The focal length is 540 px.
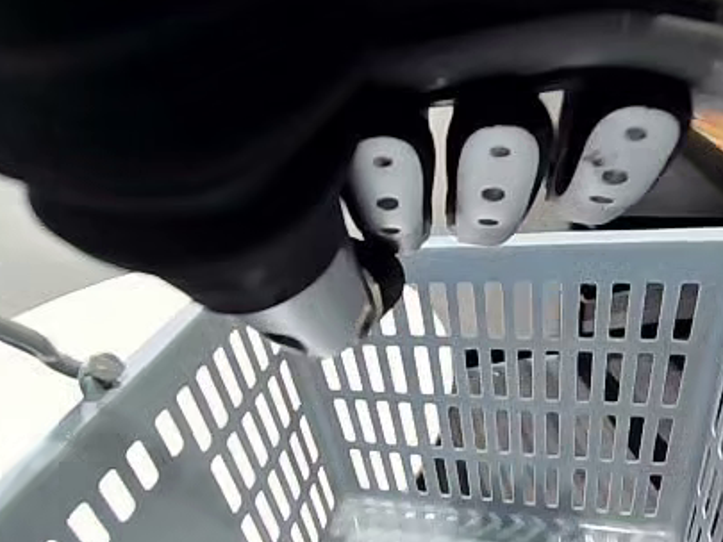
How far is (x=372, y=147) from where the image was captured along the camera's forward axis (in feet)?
0.240

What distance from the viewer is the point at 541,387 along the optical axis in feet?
0.935

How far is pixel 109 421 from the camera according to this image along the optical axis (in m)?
0.193

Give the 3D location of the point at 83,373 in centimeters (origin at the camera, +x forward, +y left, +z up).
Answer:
(19.6, 9.7, -3.6)

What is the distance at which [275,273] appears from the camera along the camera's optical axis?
74mm

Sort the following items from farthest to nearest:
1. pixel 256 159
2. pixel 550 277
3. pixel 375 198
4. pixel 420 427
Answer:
pixel 420 427, pixel 550 277, pixel 375 198, pixel 256 159

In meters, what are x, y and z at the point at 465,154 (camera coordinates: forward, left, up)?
(0.077, -0.015, 0.017)

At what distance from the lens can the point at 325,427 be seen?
33.0cm

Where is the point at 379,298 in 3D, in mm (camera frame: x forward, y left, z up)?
(104, -4, -5)

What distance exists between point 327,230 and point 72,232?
3.2 cm

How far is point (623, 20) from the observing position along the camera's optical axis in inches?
2.46

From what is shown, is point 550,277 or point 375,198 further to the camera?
point 550,277

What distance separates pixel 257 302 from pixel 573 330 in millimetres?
216

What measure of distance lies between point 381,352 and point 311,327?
8.25 inches

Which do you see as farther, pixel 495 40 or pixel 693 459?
pixel 693 459

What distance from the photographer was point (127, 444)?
0.654 ft

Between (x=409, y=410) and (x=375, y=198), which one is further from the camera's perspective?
(x=409, y=410)

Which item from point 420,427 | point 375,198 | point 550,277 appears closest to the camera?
point 375,198

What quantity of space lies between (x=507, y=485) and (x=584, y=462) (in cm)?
4.8

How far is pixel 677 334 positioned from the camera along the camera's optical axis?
0.263m

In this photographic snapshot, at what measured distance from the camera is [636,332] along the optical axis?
251mm

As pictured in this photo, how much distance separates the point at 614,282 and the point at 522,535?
15.7 centimetres

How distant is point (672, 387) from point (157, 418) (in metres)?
0.243
